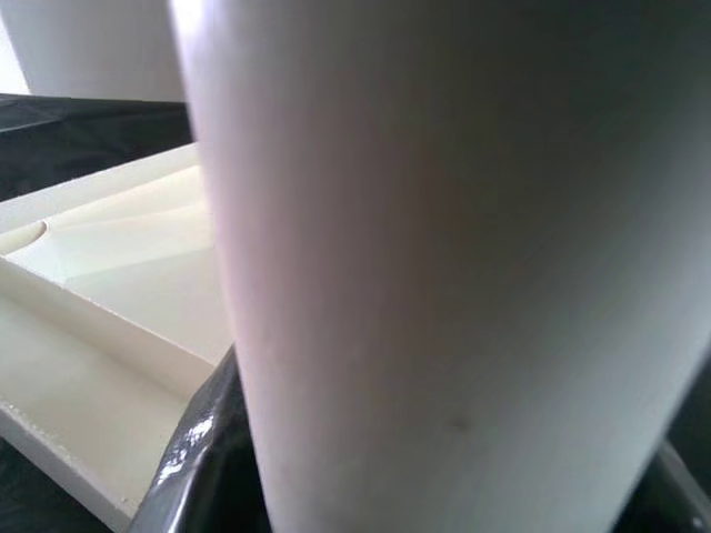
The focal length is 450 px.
how far away is the leg at column 443, row 267 from the camera in this shot
Measure in inches. Digits only. Answer: 1.9
Estimate depth: the spot at column 406, row 113. Measure in inches. Digits only. Answer: 1.7
Say the depth of the spot at column 551, row 259. Measure in inches. Digits only. Answer: 1.8
What's the distance from my viewpoint to the spot at column 632, row 213, in inches? Digits only. Answer: 1.8
Estimate, in the real 3D scene, the distance from the leg at column 443, row 267 to the spot at column 551, row 259. Measure in inches. Digits only. Answer: 0.4
camera to the spot at column 256, row 254 distance pls
Measure in inches. Digits only. Answer: 2.2
distance from camera to the spot at column 368, row 403, in inches? Digits only. Answer: 2.2
The spot at column 433, row 438 is how far from the camera, in inches? Digits only. Answer: 2.2
